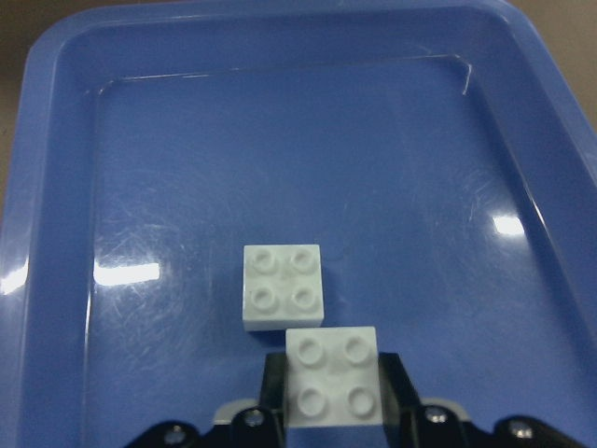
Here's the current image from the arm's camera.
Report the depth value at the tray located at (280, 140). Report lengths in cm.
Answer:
23.0 cm
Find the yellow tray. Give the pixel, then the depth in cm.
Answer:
no yellow tray in view
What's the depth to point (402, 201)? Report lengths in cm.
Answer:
21.8 cm
